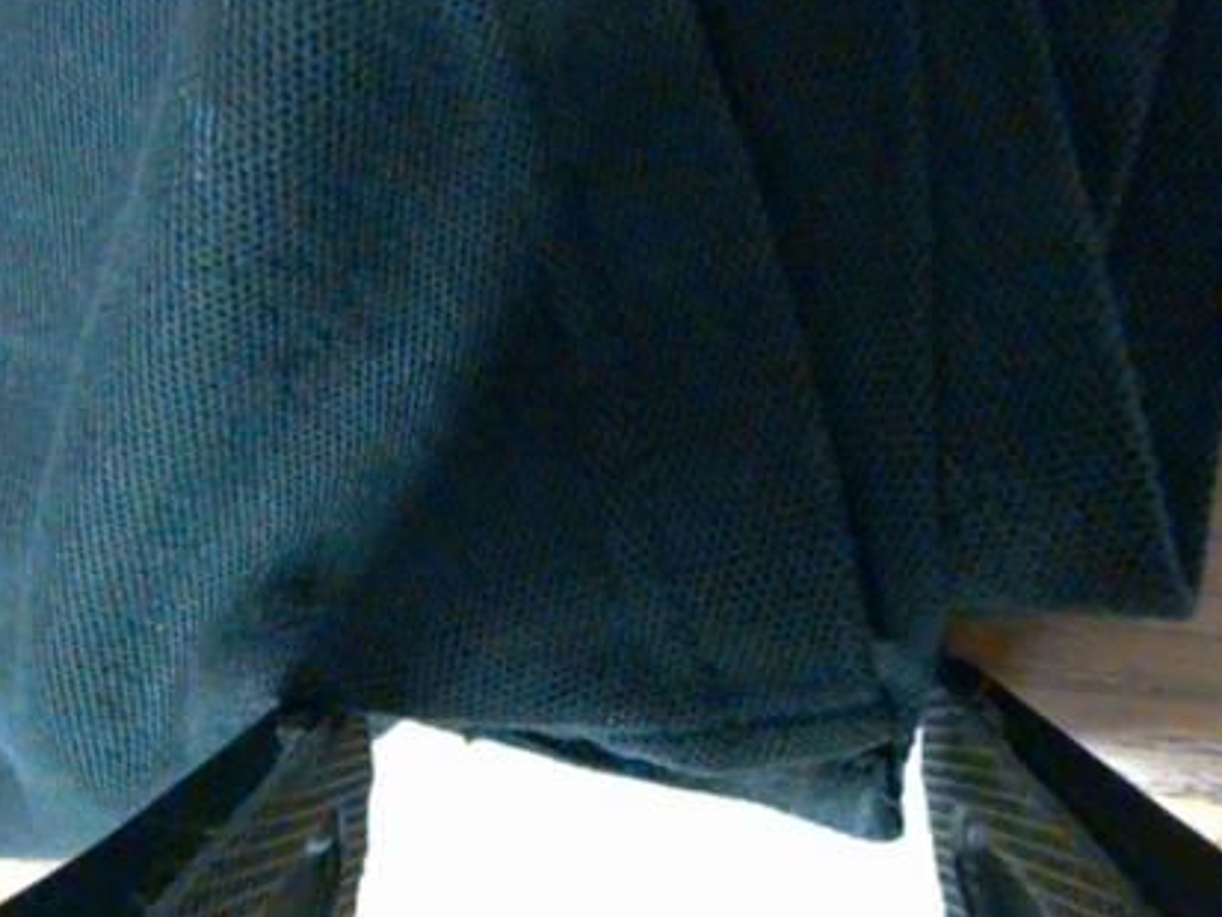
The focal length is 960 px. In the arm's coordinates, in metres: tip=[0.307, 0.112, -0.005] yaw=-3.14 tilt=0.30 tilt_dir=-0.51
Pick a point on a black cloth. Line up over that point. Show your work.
Black cloth: at (474, 294)
Going straight down, the gripper lands at: (637, 744)
Error right in the image ≈ -0.011 m
Error up in the image ≈ 0.045 m
Image right, in the arm's axes = (cos(yaw), sin(yaw)) = (cos(-3.14), sin(-3.14)) = (-1.000, -0.002)
Image up, in the arm's axes = (-sin(yaw), cos(yaw)) = (0.002, -1.000)
Move = error right · image right + error up · image up = -0.011 · (-1.000, -0.002) + 0.045 · (0.002, -1.000) = (0.011, -0.045) m
Goal = tip + move = (0.307, 0.112) + (0.011, -0.045) = (0.318, 0.067) m
Length of the move = √(0.011² + (-0.045)²) = 0.046 m
Lined up before moving (within 0.02 m)? 0.046 ≥ 0.02, so no
